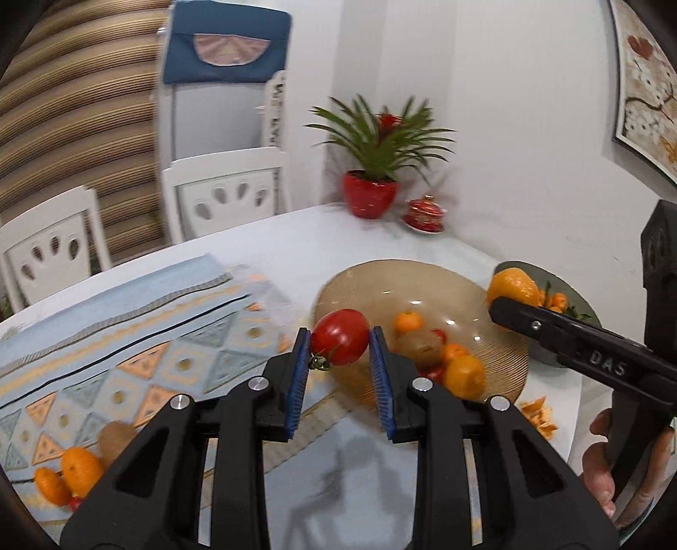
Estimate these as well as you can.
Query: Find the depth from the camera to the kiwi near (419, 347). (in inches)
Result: 10.9in
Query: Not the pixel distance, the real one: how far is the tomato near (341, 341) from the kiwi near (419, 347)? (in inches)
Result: 8.0in
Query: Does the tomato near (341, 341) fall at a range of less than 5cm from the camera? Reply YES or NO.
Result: NO
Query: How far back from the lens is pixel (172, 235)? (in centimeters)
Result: 54.9cm
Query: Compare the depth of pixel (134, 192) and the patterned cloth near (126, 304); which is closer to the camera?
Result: The patterned cloth near (126, 304)
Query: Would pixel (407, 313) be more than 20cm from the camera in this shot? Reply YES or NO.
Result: YES
